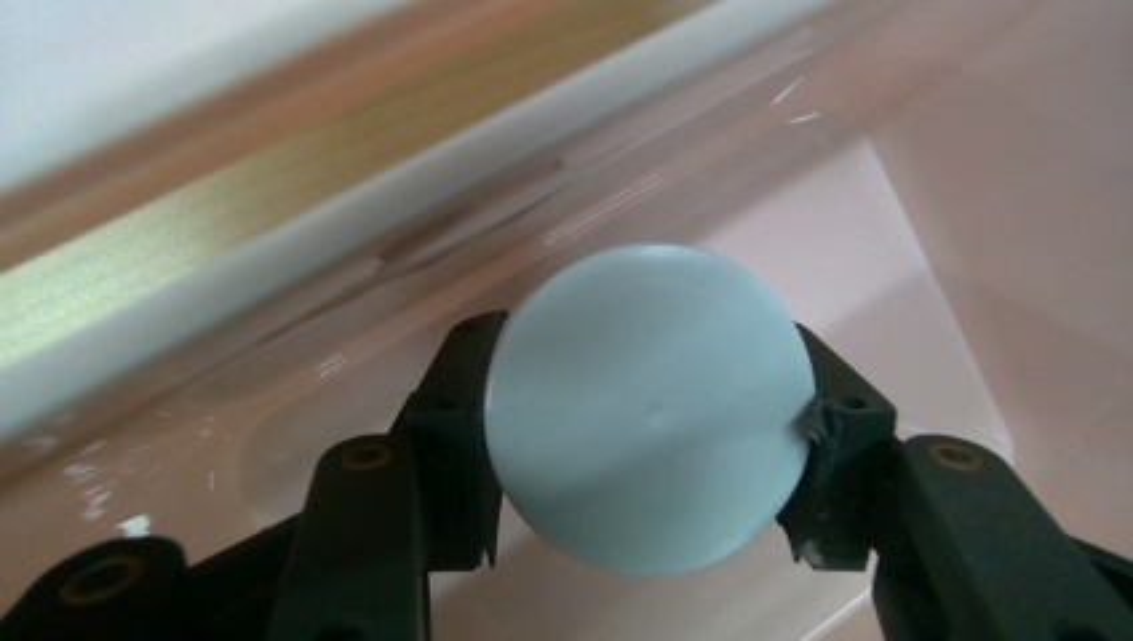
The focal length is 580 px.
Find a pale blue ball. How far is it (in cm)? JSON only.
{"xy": [650, 407], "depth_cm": 7.7}
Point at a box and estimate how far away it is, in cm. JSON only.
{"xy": [923, 188], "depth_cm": 17.1}
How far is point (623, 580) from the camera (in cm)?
16.5
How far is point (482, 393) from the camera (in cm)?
8.0
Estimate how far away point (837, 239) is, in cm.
17.5
